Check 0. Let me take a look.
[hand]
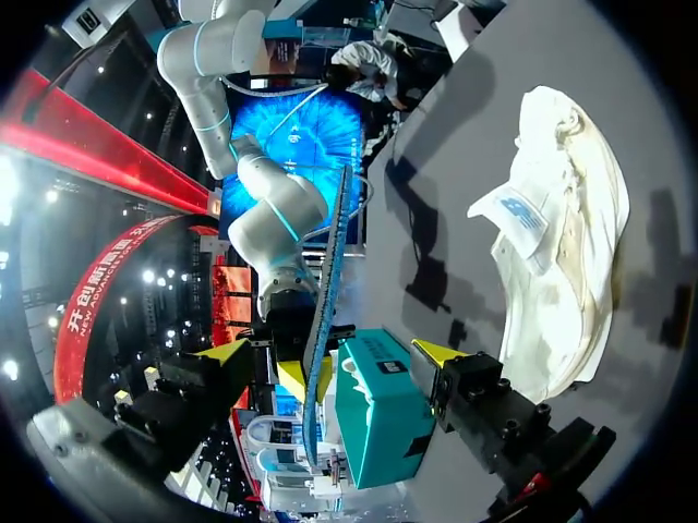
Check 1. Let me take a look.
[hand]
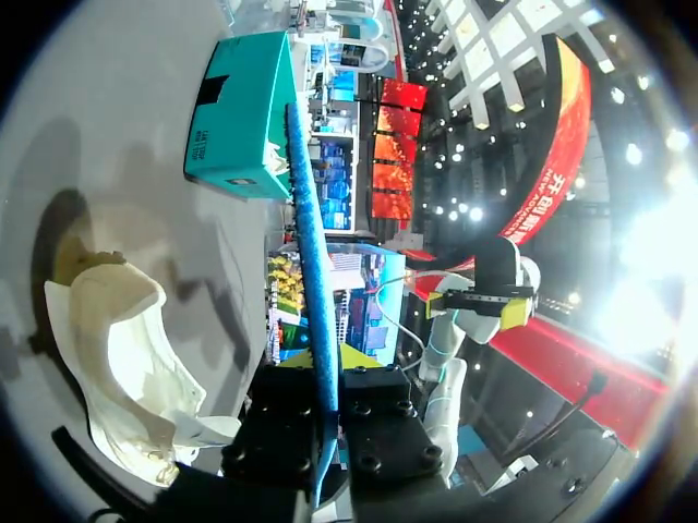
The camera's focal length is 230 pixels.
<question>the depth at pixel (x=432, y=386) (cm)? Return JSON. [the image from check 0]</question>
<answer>{"result_cm": 8}</answer>
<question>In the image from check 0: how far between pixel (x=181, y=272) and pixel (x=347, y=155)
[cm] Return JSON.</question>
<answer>{"result_cm": 565}</answer>
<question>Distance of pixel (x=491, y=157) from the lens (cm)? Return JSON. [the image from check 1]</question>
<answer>{"result_cm": 426}</answer>
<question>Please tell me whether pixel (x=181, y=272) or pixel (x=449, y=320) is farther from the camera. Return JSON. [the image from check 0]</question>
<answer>{"result": "pixel (x=181, y=272)"}</answer>
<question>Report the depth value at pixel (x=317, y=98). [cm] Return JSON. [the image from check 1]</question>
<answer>{"result_cm": 509}</answer>
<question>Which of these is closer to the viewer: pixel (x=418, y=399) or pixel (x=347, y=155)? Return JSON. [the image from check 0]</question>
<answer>{"result": "pixel (x=418, y=399)"}</answer>
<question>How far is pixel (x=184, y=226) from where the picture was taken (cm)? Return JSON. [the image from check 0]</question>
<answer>{"result_cm": 523}</answer>
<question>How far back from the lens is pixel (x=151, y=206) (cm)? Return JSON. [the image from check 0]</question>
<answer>{"result_cm": 388}</answer>
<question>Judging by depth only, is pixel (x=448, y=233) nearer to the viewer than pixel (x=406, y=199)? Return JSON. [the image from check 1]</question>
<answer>{"result": true}</answer>
